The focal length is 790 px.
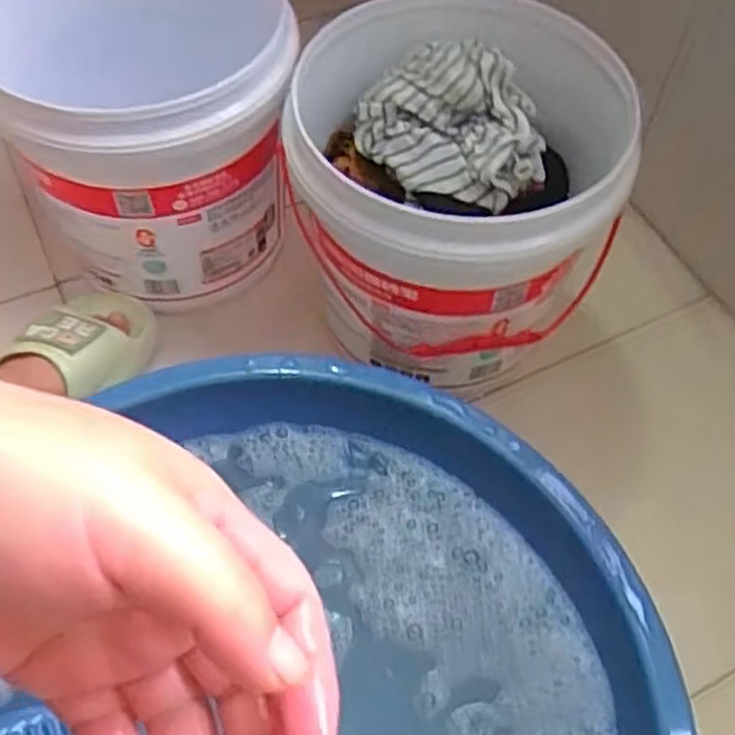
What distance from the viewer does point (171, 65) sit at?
32.18 inches

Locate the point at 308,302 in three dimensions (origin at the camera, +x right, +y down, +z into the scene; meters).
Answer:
(-0.065, -0.072, 0.864)

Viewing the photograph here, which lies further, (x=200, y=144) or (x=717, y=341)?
(x=717, y=341)

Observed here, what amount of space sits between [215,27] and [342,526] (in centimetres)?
49.9

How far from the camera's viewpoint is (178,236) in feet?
2.29

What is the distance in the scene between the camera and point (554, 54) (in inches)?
24.86

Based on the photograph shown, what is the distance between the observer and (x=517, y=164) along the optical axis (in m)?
0.62

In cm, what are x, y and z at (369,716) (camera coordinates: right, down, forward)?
(0.2, 22.1, 49.8)

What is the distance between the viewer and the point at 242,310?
837 mm

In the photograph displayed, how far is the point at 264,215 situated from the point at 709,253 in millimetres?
459

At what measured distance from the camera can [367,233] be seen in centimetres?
55.8

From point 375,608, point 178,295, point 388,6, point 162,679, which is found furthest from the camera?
point 178,295

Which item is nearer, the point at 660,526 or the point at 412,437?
the point at 412,437

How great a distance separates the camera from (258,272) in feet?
2.64

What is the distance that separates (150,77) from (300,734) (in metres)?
0.80

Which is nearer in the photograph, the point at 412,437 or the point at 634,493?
the point at 412,437

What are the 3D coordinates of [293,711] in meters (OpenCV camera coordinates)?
(-0.017, 0.080, 0.182)

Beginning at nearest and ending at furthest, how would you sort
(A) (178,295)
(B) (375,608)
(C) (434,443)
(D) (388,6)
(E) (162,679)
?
(E) (162,679) < (B) (375,608) < (C) (434,443) < (D) (388,6) < (A) (178,295)

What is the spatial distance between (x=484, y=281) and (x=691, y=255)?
0.36 m

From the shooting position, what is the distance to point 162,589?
0.524ft

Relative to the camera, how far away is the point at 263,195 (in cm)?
71.7

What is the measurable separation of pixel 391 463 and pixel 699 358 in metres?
0.37

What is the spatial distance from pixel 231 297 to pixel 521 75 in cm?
35.8
